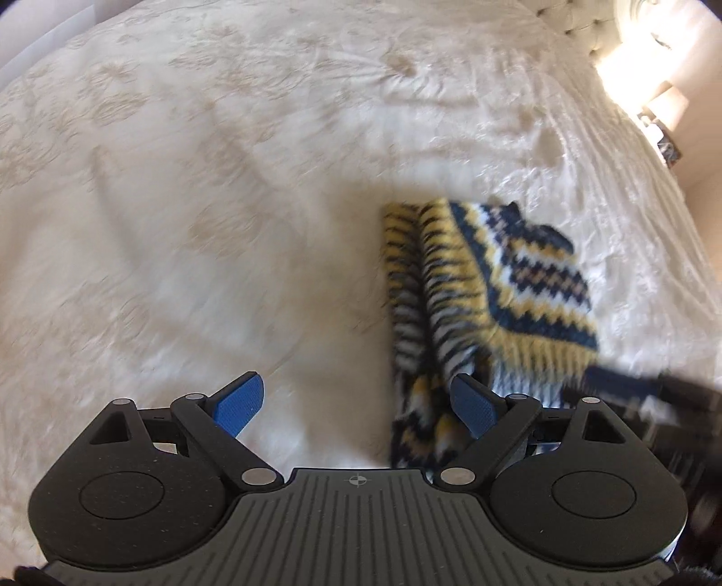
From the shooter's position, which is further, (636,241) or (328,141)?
(636,241)

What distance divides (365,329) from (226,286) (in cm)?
9.8

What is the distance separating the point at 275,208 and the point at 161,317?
0.370 ft

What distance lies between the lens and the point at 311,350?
8.37 inches

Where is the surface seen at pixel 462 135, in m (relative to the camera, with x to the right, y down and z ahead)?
(0.116, -0.203, 0.359)

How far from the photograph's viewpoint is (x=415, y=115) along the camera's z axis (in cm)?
33.9

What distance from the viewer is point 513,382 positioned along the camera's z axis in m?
0.217

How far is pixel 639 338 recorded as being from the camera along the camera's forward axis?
0.349 m

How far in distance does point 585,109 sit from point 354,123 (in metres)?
0.834

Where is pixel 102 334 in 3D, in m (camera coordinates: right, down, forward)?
(-0.164, 0.019, 0.161)

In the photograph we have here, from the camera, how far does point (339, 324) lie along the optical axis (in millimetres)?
227

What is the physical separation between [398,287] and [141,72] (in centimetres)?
32.2

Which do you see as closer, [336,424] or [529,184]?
[336,424]

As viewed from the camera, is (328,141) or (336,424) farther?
(328,141)

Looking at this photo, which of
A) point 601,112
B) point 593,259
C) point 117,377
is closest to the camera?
point 117,377

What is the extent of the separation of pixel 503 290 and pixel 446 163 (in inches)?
6.27

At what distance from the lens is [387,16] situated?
46.2 centimetres

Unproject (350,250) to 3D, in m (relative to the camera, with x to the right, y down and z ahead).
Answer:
(-0.011, -0.040, 0.250)

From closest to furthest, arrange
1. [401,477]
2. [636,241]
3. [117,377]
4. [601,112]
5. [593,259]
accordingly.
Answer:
[401,477] → [117,377] → [593,259] → [636,241] → [601,112]

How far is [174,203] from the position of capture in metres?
0.208

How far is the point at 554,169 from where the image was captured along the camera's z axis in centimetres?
41.6

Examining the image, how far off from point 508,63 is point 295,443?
0.832m

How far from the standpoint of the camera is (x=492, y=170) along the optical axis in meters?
0.351
